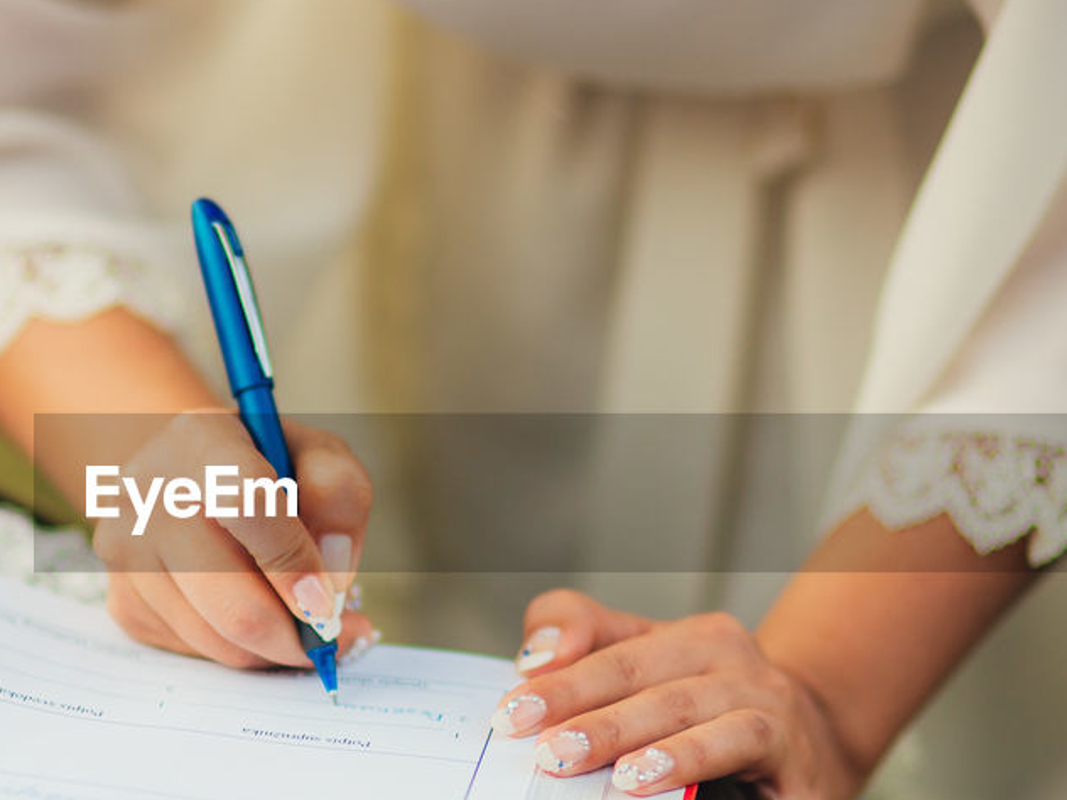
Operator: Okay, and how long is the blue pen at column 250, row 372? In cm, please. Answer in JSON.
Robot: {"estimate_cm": 14.4}
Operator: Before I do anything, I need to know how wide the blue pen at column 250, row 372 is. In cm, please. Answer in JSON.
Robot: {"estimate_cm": 1.2}
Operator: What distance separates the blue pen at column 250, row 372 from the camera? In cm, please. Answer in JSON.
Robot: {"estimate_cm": 65.2}
